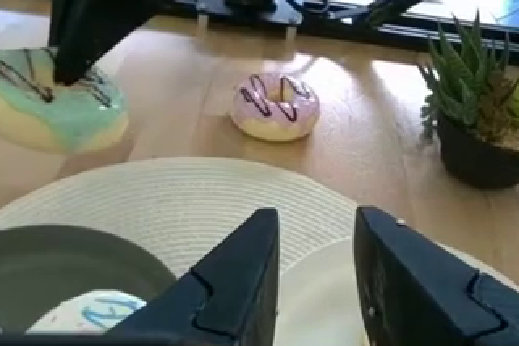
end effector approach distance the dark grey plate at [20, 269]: 18 cm
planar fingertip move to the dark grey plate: left: 17 cm, then down: 13 cm
